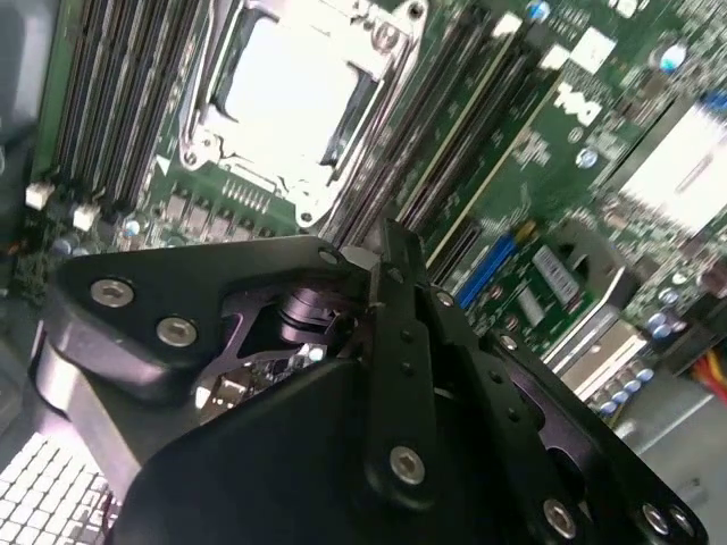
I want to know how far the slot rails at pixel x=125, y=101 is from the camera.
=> That's 183 millimetres.
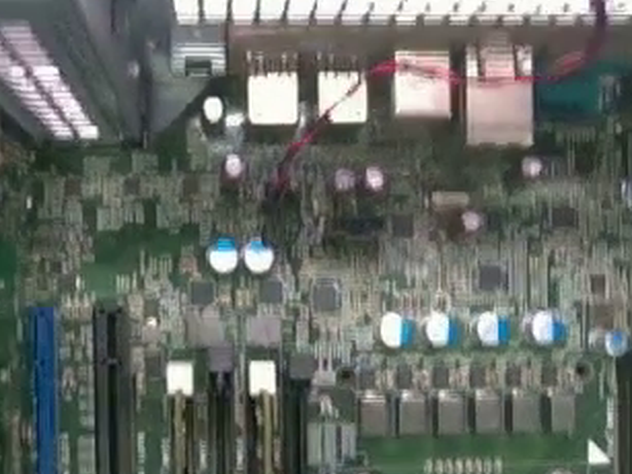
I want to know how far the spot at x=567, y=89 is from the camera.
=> That's 232 millimetres.
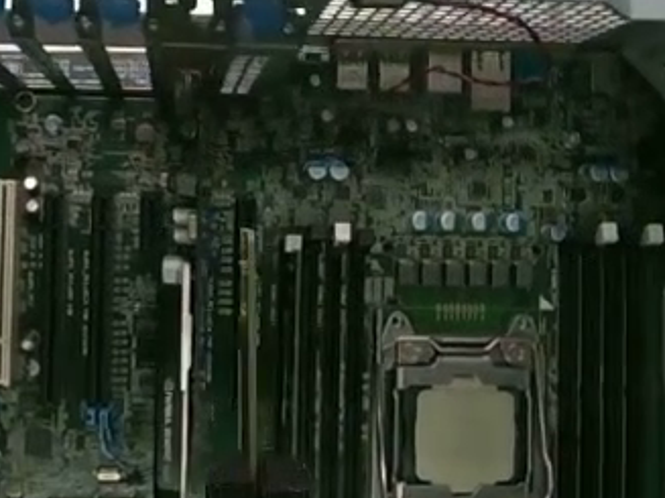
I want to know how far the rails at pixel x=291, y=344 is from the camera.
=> That's 354 millimetres.
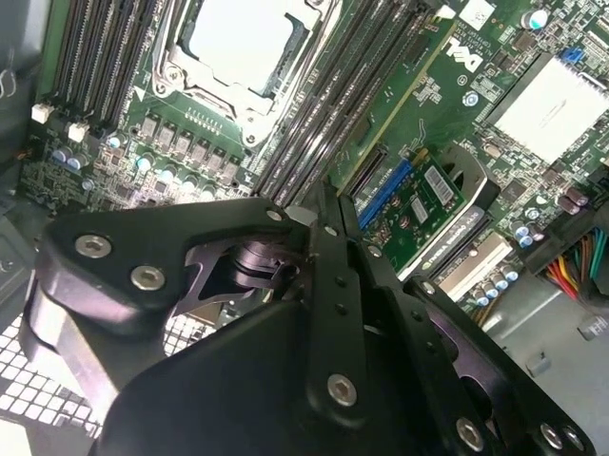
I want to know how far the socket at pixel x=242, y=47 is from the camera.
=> That's 189 millimetres.
